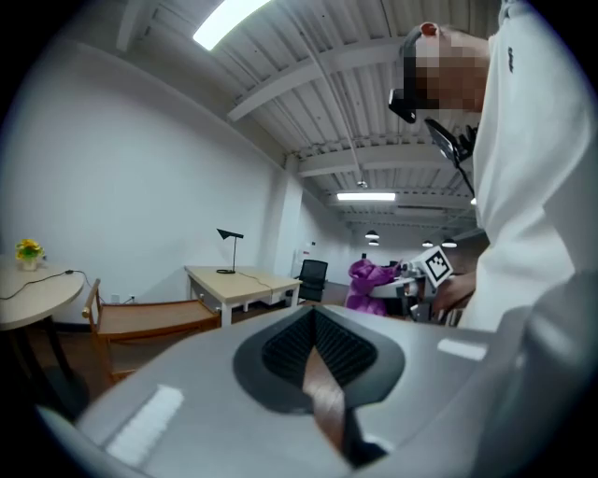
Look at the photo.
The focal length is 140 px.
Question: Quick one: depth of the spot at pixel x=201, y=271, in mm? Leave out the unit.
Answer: 1226

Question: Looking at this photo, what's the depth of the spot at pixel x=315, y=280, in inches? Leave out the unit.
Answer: 95.3

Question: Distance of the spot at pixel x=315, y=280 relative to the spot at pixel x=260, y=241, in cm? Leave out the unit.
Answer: 116.9

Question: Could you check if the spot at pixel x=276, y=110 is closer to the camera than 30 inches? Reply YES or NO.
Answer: NO

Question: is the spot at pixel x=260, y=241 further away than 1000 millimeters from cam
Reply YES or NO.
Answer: YES

